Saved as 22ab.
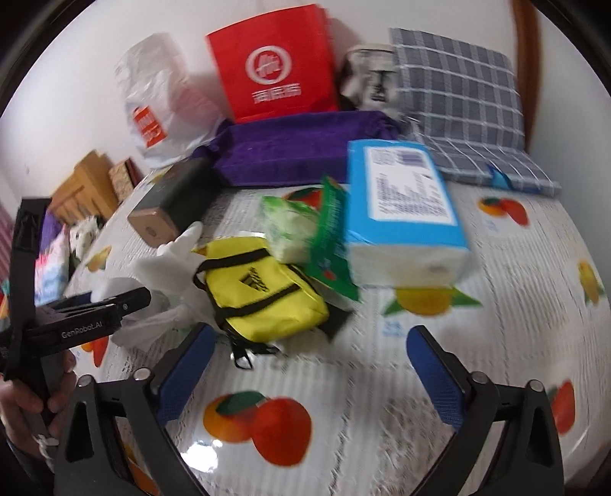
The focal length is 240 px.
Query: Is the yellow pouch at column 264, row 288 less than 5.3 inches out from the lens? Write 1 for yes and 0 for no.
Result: 0
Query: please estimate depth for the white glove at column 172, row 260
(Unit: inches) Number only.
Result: 8
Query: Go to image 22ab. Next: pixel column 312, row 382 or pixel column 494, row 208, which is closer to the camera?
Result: pixel column 312, row 382
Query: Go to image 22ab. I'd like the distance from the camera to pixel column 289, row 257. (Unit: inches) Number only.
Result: 7
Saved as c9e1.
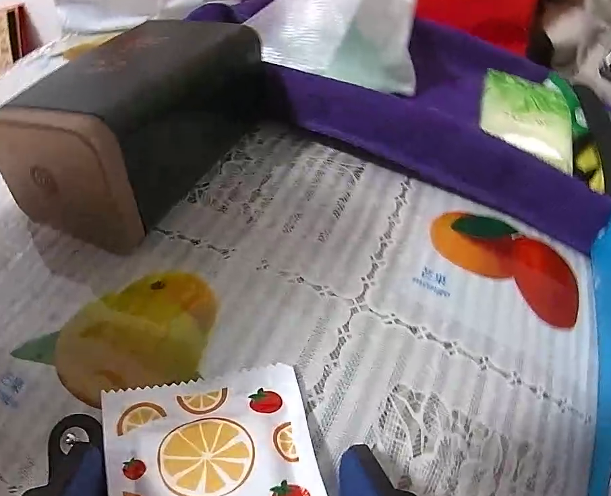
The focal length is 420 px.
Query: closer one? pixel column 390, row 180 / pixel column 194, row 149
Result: pixel column 194, row 149
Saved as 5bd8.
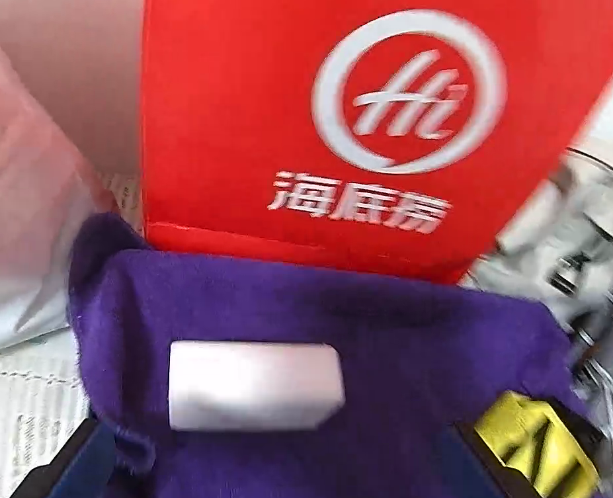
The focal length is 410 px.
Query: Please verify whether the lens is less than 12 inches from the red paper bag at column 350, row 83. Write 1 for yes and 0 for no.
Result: 1
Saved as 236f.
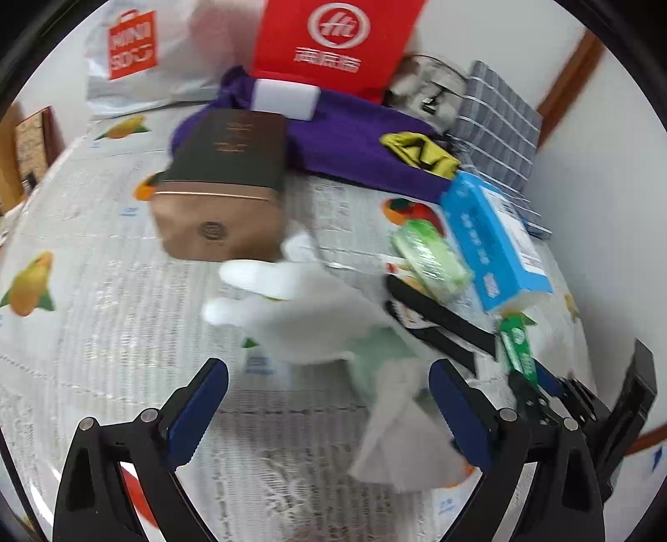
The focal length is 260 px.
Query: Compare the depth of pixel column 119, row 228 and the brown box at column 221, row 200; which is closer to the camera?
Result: brown box at column 221, row 200
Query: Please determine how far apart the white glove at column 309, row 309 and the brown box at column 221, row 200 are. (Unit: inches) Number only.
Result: 3
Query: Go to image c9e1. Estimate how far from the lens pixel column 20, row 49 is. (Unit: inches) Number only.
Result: 24
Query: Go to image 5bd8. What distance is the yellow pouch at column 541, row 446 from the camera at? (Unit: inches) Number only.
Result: 9
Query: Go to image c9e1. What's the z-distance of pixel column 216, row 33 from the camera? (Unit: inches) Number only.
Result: 7
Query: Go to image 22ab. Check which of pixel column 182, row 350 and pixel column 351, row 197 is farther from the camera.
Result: pixel column 351, row 197
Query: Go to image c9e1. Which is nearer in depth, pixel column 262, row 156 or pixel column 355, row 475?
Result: pixel column 355, row 475
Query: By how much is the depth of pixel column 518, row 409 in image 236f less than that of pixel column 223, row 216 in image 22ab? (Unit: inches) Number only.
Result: 4
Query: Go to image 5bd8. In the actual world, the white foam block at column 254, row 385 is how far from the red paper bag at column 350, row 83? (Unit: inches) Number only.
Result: 5
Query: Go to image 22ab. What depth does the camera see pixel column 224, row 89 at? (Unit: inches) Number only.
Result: 15
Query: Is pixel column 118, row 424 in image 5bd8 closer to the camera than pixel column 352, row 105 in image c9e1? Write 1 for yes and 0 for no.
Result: 1
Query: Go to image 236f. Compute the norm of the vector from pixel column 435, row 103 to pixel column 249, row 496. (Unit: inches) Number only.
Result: 22
